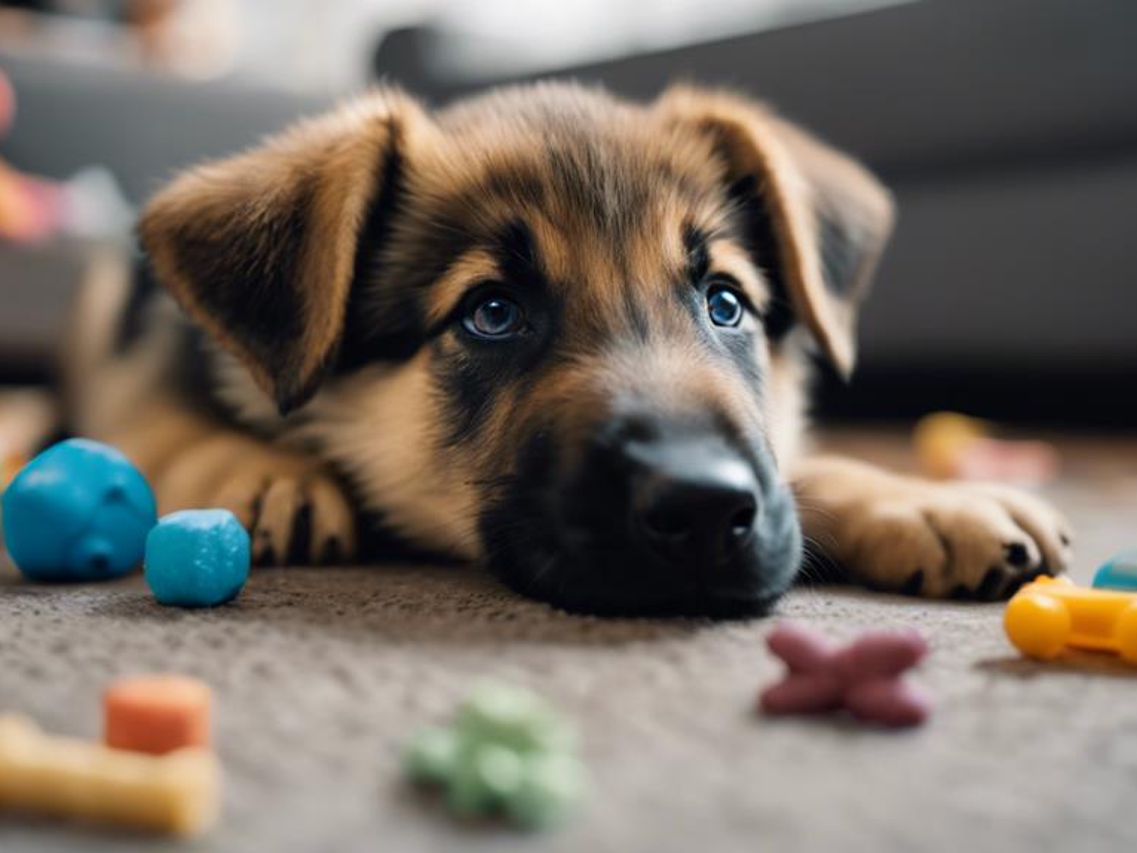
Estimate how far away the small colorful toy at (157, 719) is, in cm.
41.6
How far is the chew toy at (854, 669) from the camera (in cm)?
44.2
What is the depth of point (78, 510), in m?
0.57
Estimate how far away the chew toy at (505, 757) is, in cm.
40.4
